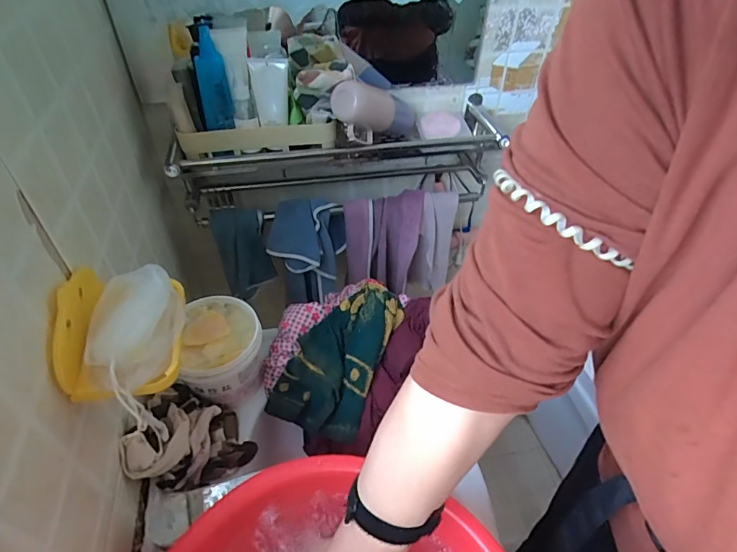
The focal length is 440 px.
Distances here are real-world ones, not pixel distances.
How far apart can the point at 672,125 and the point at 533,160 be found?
0.063 m

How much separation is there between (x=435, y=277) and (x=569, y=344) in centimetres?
66.0

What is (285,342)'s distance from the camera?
642 millimetres

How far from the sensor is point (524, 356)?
0.264 m

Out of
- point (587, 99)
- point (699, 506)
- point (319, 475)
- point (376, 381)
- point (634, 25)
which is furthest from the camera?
point (376, 381)

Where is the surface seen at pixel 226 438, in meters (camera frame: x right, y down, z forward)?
(-0.185, 0.213, 0.574)

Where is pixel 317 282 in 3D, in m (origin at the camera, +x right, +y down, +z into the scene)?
(-0.104, 0.014, 0.897)

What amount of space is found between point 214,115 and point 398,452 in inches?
23.32

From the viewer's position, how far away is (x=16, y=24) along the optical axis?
0.413m

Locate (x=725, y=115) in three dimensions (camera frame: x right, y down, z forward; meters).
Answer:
(0.143, -0.064, 0.176)

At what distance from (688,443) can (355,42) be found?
4.301 feet

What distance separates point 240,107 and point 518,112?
51.9cm

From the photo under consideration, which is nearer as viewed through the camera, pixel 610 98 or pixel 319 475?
pixel 610 98

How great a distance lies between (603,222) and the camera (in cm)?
22.0

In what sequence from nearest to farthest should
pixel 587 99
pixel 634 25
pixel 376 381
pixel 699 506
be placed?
pixel 634 25
pixel 587 99
pixel 699 506
pixel 376 381

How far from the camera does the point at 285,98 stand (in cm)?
72.8

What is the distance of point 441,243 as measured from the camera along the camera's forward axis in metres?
0.889

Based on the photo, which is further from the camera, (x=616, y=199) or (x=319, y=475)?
(x=319, y=475)

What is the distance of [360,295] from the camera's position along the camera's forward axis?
2.172ft

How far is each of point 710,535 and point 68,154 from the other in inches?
23.53

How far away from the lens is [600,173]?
21.1 cm

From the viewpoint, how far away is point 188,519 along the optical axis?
17.59 inches
